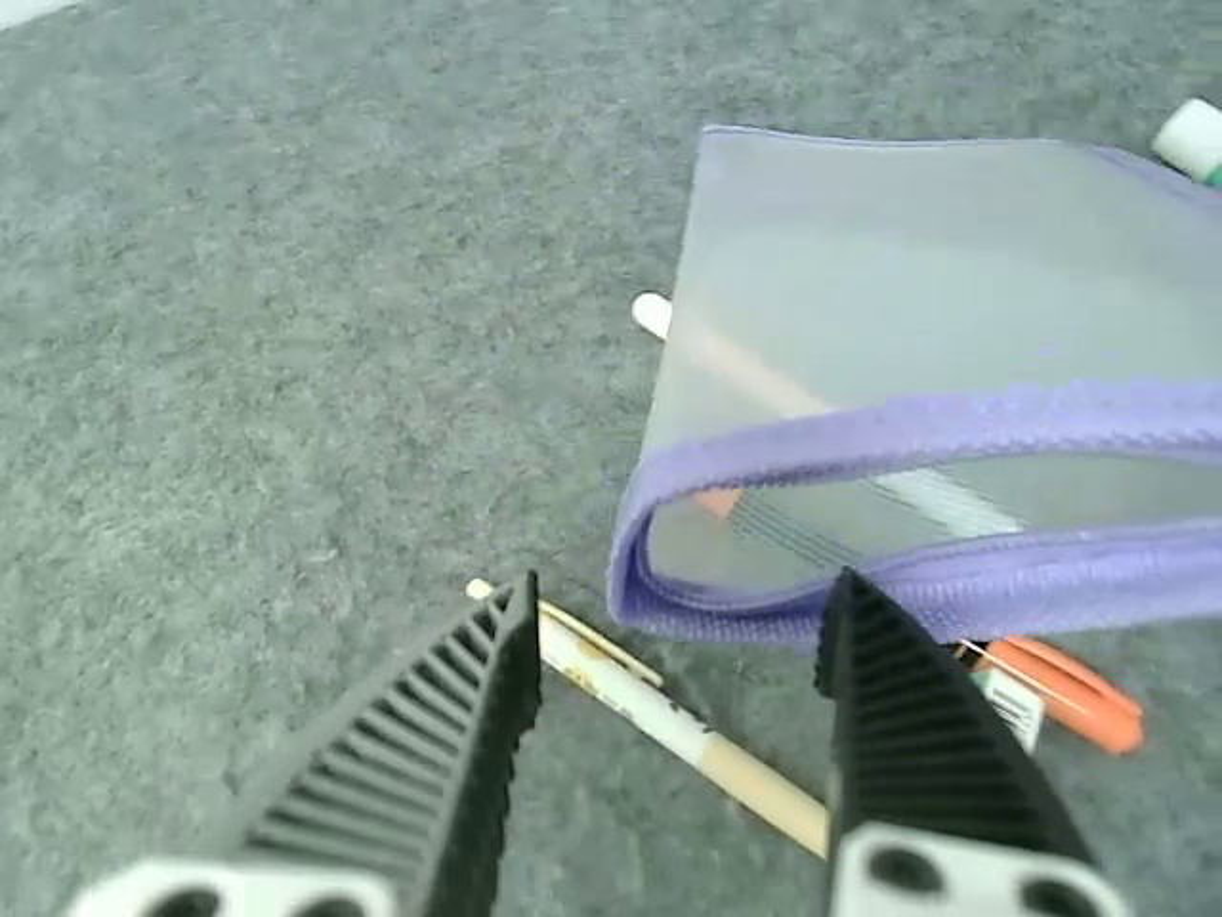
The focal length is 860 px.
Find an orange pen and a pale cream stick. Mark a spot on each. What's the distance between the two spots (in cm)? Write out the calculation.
Orange pen: at (1083, 702), depth ≈ 21.9 cm
Pale cream stick: at (575, 658), depth ≈ 23.0 cm
Offset across the image ≈ 12.9 cm
Depth offset = 23.0 - 21.9 = 1.1 cm
Distance = √(offset across the image² + depth offset²) = √(12.9² + 1.1²) = 12.9 cm
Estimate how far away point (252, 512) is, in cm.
26.3
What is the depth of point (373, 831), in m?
0.077
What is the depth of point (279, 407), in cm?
27.9
